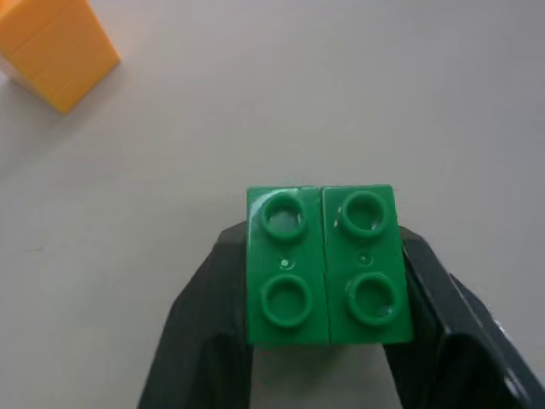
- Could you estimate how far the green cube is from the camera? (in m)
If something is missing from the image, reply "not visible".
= 0.071
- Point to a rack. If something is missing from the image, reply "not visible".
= not visible
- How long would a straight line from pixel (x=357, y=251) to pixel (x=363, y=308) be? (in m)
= 0.012
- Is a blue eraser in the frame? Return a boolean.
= false
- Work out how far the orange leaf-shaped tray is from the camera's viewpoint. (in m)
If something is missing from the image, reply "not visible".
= not visible
